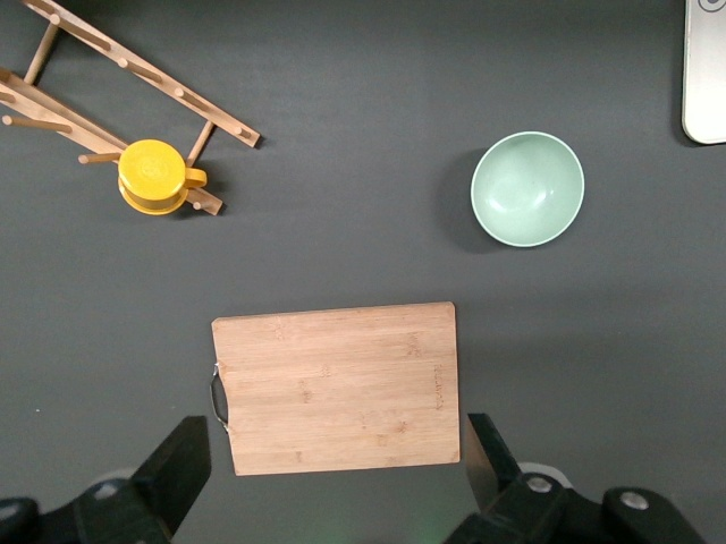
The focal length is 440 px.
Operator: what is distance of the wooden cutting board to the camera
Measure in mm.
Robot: roughly 616 millimetres
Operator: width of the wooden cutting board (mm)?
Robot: roughly 322 millimetres
